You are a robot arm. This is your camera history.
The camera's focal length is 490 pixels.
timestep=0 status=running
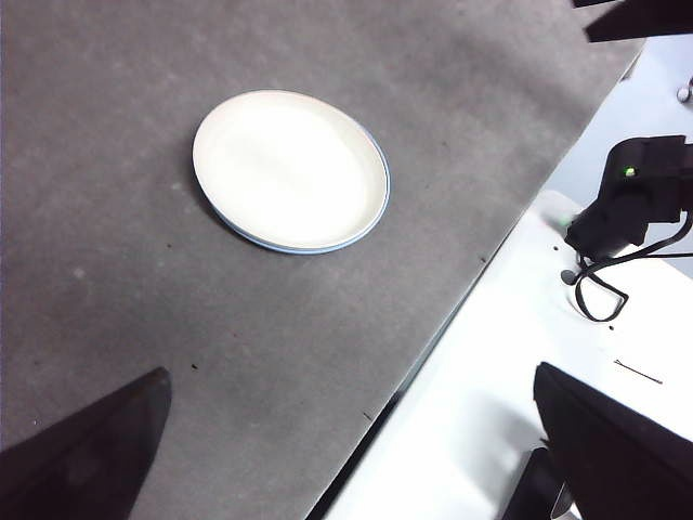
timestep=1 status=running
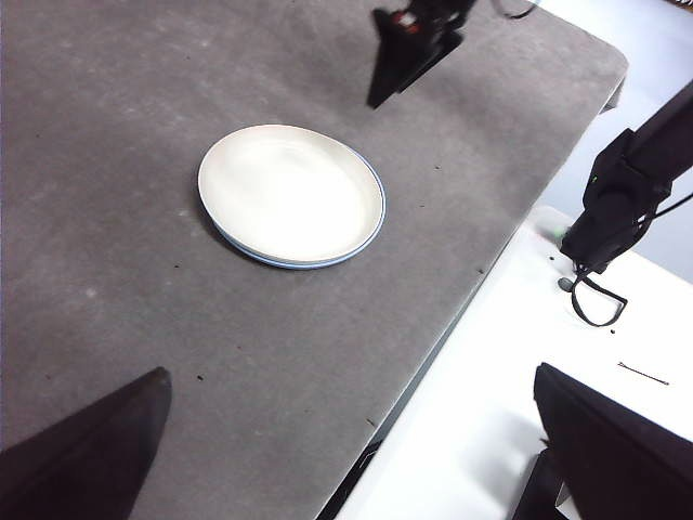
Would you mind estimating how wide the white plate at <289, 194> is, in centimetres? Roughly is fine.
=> 21cm
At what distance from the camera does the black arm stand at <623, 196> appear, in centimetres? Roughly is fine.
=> 50cm
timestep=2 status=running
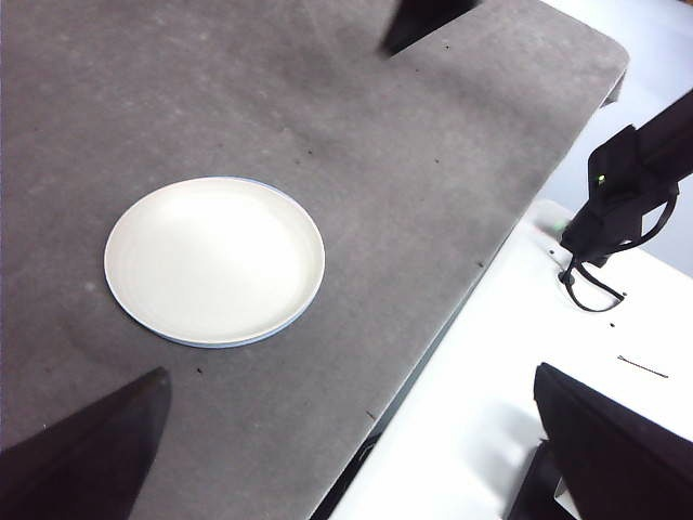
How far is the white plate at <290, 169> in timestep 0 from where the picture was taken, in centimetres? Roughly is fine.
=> 54cm
